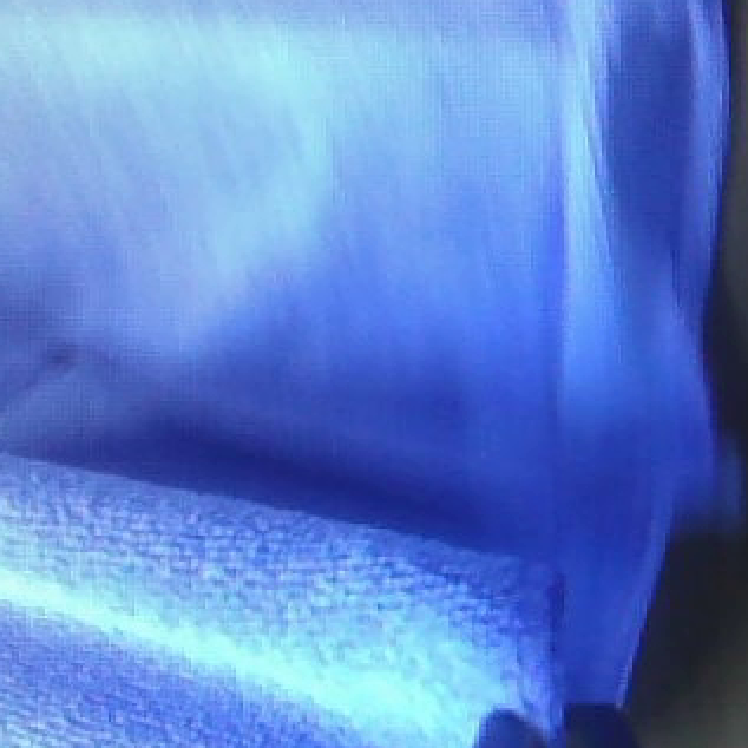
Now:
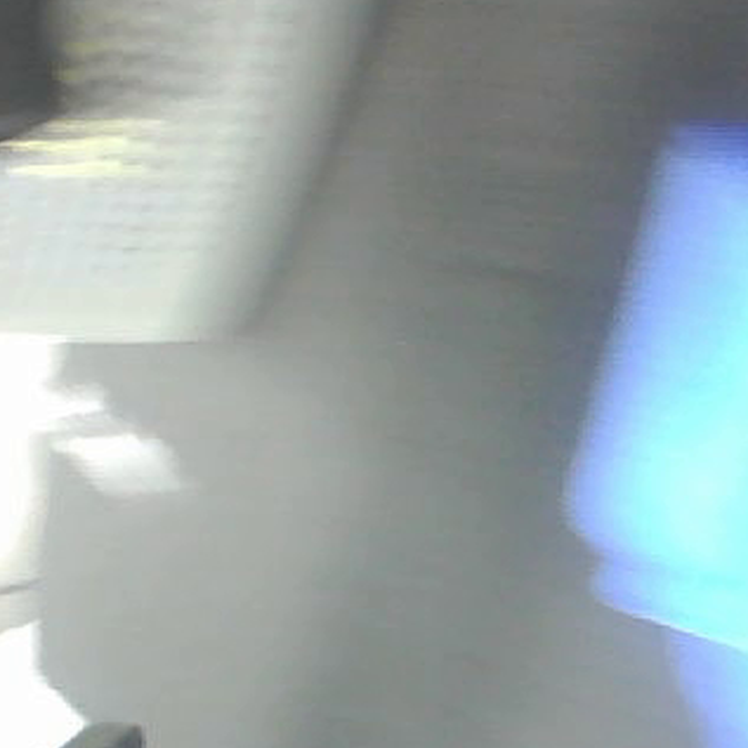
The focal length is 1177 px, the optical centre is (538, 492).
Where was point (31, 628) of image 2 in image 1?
out of view
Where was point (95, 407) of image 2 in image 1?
out of view
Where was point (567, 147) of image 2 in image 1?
out of view
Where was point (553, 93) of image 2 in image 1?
out of view
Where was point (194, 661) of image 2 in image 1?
out of view
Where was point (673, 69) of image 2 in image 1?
out of view
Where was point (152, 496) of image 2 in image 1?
out of view
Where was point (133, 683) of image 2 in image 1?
out of view
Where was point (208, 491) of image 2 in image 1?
out of view
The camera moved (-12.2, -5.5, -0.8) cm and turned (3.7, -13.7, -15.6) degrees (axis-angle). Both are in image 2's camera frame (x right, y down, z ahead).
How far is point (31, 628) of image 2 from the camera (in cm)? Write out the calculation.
Match in image 1: out of view, so can't triangulate
Depth by eye ≈ 65.5 cm
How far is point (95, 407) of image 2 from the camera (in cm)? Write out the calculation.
Match in image 1: out of view, so can't triangulate
Depth by eye ≈ 58.9 cm
